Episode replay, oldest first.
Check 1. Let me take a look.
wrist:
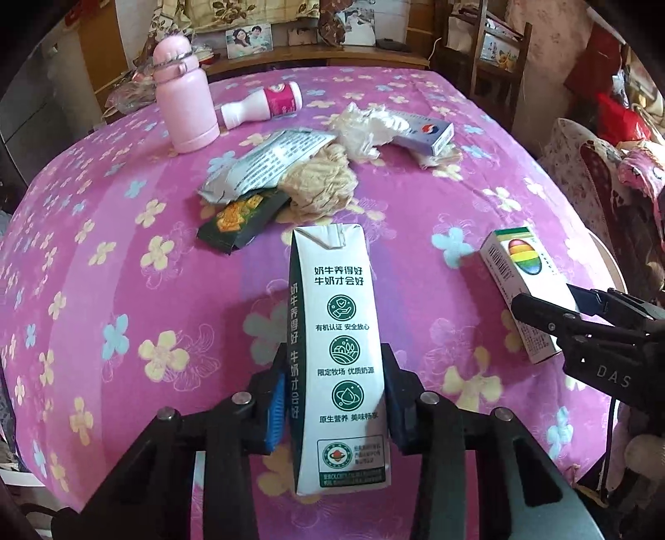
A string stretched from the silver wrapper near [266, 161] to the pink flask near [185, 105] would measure 16.2 cm.
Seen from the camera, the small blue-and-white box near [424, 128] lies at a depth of 21.7 cm.
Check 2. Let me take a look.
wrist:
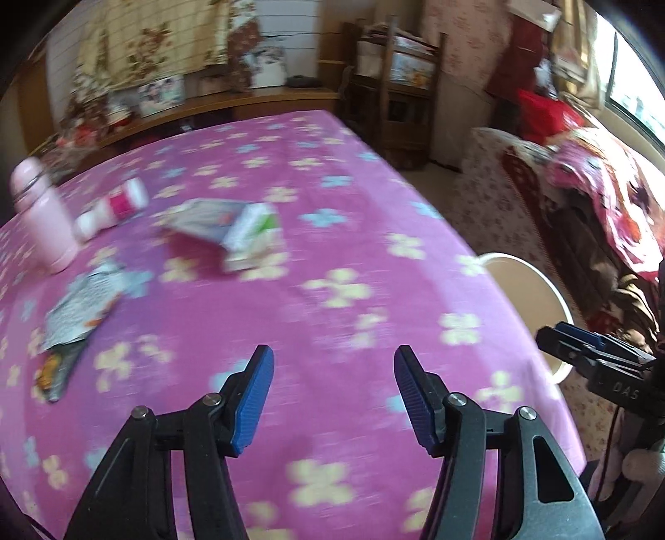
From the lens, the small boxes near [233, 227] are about 20.2 cm away.
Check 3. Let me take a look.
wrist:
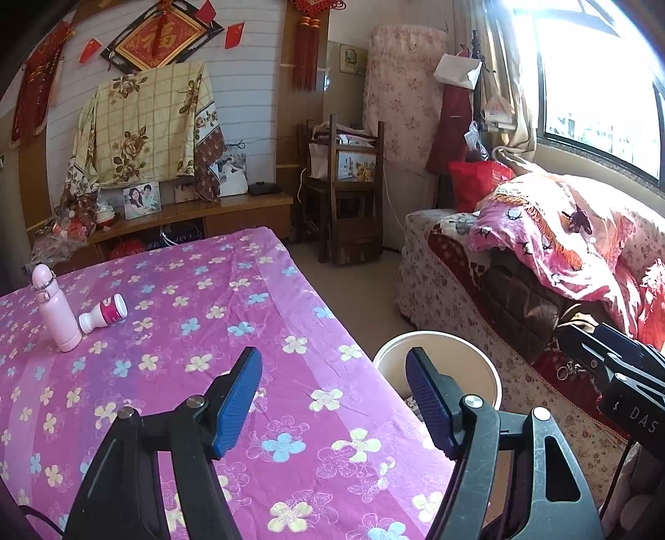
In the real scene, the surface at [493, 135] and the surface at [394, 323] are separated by 133.5 cm, point to point.
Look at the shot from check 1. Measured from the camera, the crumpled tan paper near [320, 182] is 17.0 cm away.
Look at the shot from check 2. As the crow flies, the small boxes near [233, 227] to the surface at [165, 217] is 15.1 cm.
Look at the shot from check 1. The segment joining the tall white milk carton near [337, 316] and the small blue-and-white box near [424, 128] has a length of 23.1 cm.
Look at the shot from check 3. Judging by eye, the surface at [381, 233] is 159.4 cm from the camera.
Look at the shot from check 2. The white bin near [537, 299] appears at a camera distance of 40.3 cm.
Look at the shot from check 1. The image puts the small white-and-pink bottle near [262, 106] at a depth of 26.8 cm.
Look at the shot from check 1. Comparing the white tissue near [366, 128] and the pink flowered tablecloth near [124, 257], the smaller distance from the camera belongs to the pink flowered tablecloth.
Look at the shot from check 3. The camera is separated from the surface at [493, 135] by 115.6 cm.
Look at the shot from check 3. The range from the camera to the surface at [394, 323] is 111.2 cm.
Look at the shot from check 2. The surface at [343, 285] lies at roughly 22.4 cm from the camera.
